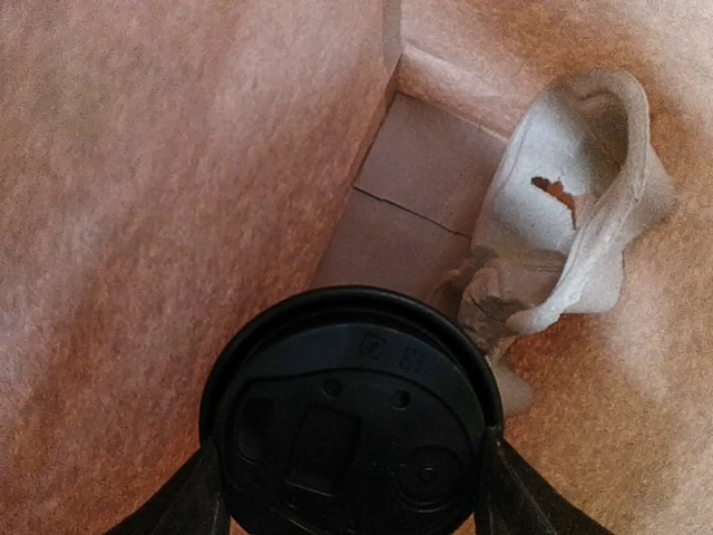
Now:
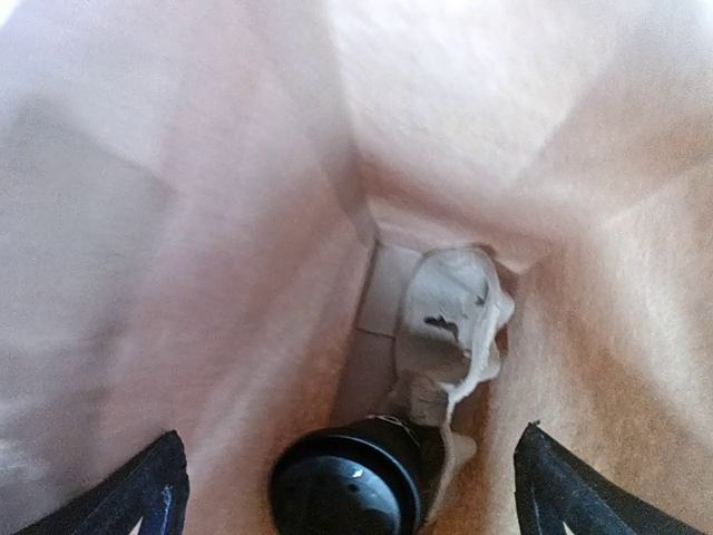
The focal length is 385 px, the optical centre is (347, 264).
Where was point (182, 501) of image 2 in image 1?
on the gripper
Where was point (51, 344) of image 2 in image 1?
moved
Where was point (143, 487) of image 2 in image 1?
on the gripper
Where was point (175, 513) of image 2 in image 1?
on the gripper
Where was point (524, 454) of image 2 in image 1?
on the gripper
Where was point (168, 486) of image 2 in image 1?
on the gripper
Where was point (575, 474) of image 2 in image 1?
on the gripper
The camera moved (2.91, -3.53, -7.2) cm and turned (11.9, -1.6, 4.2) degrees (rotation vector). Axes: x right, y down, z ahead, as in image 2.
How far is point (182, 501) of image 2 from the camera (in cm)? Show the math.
In image 1: it moves with the camera, so can't triangulate
Estimated depth ≈ 8.6 cm
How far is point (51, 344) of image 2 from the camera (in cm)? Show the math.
In image 1: it moved, so can't triangulate
Estimated depth ≈ 5.8 cm
